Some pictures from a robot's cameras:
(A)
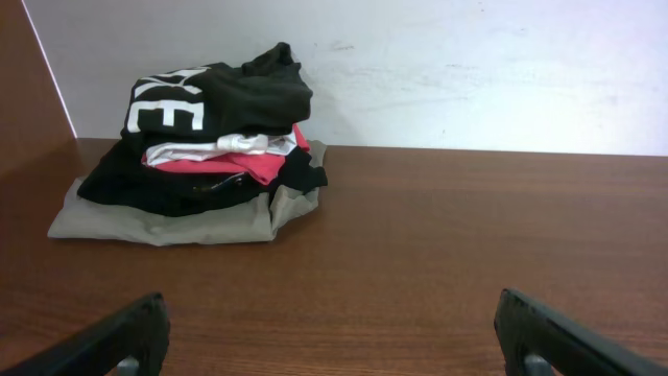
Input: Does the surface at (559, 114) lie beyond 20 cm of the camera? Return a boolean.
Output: true
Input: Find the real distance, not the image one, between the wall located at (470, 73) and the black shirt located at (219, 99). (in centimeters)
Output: 39.5 cm
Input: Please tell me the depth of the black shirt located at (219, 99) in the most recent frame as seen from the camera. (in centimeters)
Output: 39.9 cm
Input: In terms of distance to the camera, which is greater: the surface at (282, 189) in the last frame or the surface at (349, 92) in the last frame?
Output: the surface at (349, 92) in the last frame
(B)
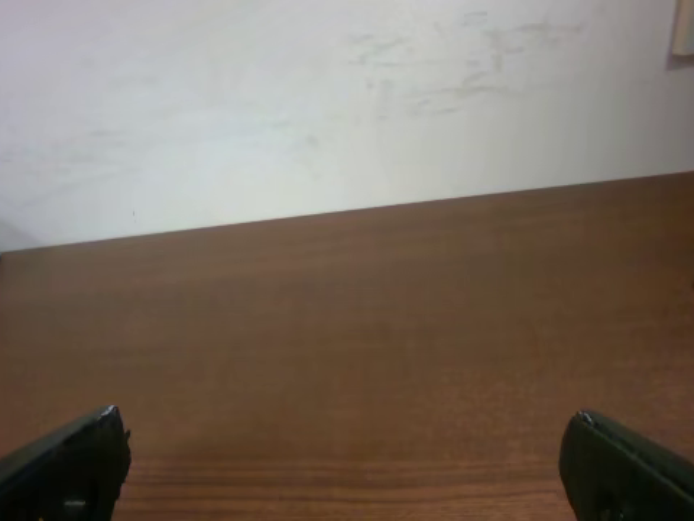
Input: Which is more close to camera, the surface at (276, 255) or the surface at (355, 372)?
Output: the surface at (355, 372)
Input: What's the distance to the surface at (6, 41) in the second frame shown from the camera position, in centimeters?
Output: 54.4 cm
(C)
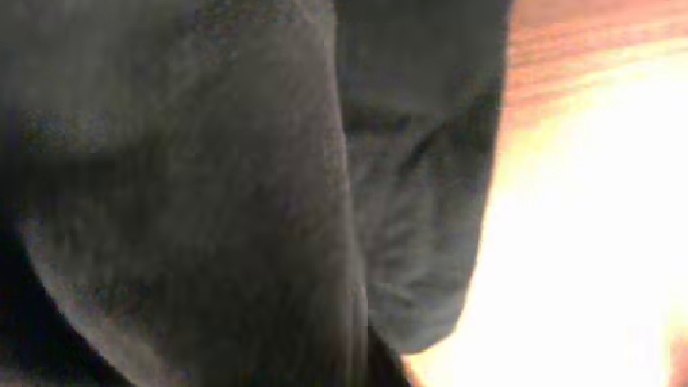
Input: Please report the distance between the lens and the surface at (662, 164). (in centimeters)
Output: 25.5 cm
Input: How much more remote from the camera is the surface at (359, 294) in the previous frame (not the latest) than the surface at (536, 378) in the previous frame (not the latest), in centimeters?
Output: 12.4 cm
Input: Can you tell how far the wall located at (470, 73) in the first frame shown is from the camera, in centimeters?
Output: 54.9 cm
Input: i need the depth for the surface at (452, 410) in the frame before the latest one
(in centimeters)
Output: 31.3 cm
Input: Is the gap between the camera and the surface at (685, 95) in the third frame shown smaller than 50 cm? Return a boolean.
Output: true
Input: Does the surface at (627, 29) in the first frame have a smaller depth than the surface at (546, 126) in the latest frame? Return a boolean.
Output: false
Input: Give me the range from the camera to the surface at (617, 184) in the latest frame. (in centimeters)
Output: 25.8 cm
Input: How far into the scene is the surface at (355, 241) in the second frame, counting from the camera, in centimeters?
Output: 54.8 cm
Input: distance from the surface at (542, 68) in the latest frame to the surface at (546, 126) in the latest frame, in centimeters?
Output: 3.2 cm
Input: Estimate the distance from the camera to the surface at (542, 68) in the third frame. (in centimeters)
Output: 23.6 cm
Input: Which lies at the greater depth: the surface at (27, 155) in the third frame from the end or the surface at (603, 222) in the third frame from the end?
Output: the surface at (27, 155) in the third frame from the end
